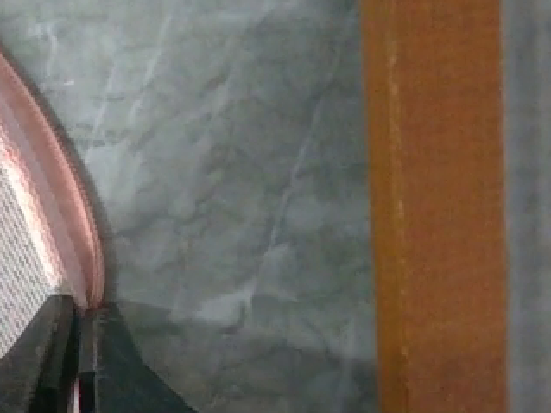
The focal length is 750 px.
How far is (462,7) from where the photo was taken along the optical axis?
4.90 inches

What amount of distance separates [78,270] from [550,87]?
0.309 feet

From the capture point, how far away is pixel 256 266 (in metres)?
0.15

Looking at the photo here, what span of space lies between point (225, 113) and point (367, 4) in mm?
35

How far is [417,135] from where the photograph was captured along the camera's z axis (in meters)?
0.12

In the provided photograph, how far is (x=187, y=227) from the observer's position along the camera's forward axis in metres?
0.15

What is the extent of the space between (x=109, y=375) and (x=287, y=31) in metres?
0.08

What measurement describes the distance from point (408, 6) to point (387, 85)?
1.2cm

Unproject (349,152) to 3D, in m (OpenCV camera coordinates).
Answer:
(0.013, -0.010, 0.149)

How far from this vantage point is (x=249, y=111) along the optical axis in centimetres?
14.5

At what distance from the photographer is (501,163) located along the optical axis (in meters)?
0.13

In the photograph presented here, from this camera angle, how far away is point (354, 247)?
0.15m

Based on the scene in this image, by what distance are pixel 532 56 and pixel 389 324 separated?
56mm

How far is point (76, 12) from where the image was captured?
13.9 centimetres

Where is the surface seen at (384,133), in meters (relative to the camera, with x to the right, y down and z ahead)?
(0.016, -0.011, 0.126)

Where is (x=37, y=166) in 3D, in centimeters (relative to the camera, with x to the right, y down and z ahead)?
(-4.6, -0.8, 14.0)

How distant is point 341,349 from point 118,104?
6.5cm

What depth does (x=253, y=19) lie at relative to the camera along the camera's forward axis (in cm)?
14.3
